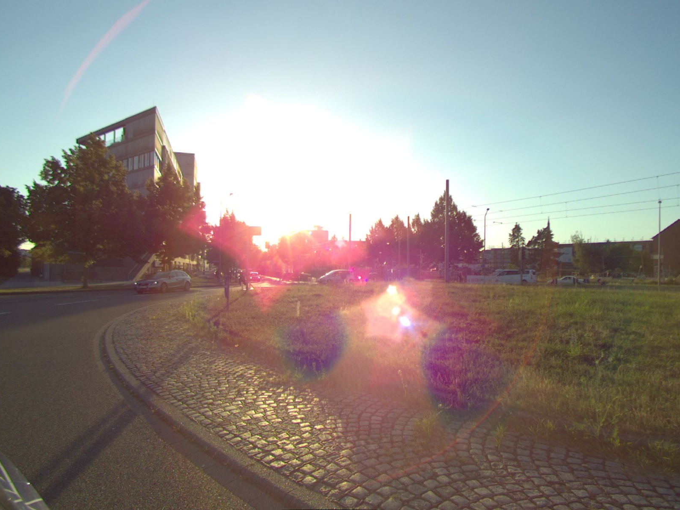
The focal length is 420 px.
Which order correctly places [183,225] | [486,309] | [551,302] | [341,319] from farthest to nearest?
1. [183,225]
2. [551,302]
3. [486,309]
4. [341,319]

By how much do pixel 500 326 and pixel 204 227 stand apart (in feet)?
138

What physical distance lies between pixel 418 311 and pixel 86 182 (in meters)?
36.5

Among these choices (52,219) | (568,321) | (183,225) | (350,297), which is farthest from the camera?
(183,225)

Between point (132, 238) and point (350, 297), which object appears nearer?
point (350, 297)

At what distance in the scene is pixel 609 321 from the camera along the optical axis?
874 centimetres

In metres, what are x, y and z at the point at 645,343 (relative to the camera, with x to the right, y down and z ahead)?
(4.69, 1.32, 6.56)

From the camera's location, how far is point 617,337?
7.12m

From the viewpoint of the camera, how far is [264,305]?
13.3 meters

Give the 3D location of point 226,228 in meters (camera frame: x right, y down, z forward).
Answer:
(-19.49, -4.39, 72.46)

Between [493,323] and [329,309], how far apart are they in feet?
14.1

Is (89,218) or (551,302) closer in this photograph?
(551,302)

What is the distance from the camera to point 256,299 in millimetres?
16486

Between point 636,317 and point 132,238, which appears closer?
point 636,317

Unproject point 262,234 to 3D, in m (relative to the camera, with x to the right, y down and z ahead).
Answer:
(-3.70, -0.94, 20.17)

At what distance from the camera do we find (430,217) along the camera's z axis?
7409cm

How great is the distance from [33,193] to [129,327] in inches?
1295

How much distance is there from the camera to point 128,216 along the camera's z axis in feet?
118

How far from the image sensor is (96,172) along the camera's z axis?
118 feet

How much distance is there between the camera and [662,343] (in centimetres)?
645

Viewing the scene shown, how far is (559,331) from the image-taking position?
22.5ft

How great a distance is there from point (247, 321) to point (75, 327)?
472 cm

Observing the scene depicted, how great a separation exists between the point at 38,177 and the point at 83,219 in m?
8.50
